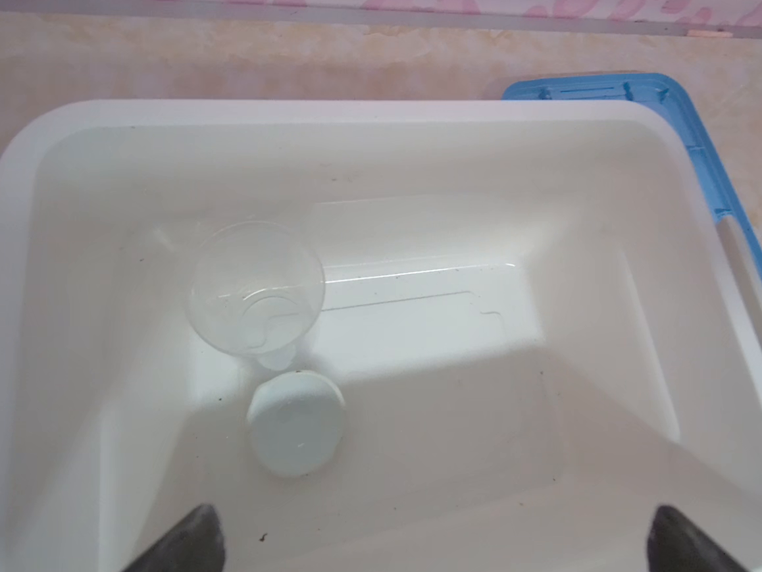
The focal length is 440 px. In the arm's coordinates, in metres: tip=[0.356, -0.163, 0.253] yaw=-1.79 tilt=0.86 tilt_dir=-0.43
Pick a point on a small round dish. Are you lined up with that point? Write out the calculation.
Small round dish: at (297, 424)
Spot straight below the gripper: (345, 482)
Offset right in the picture ≈ -0.036 m
Offset up in the picture ≈ 0.036 m
Picture right, in the arm's axes = (cos(yaw), sin(yaw)) = (cos(-1.79), sin(-1.79)) = (-0.217, -0.976)
Picture up, in the arm's axes = (-sin(yaw), cos(yaw)) = (0.976, -0.217)
Move = offset right × picture right + offset up × picture up = -0.036 × (-0.217, -0.976) + 0.036 × (0.976, -0.217) = (0.043, 0.027) m
Goal = tip + move = (0.356, -0.163) + (0.043, 0.027) = (0.399, -0.136) m
Distance to move = √(0.043² + 0.027²) = 0.051 m
Lined up (within 0.02 m)? 0.051 ≥ 0.02, so no
